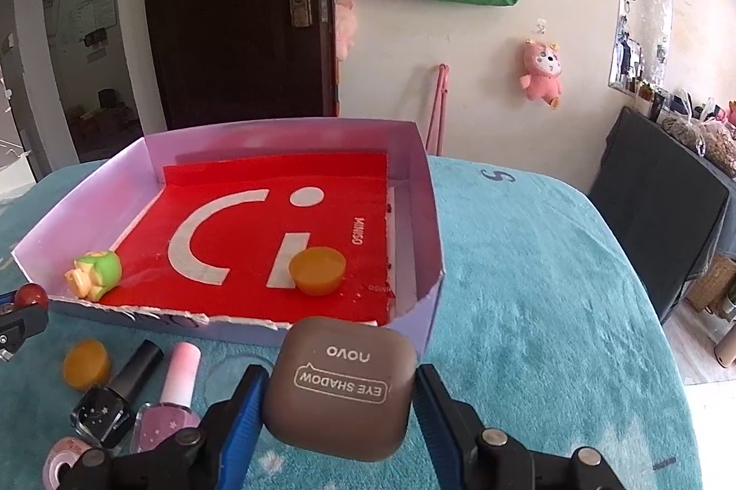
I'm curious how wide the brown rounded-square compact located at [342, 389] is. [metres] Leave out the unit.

0.046

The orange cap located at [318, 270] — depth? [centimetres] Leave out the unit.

21.5

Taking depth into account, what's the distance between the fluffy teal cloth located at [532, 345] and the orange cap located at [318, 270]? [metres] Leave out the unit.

0.147

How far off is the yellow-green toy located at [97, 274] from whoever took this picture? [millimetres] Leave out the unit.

202

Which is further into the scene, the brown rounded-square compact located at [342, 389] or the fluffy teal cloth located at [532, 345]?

fluffy teal cloth

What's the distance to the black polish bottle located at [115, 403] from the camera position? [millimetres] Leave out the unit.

148

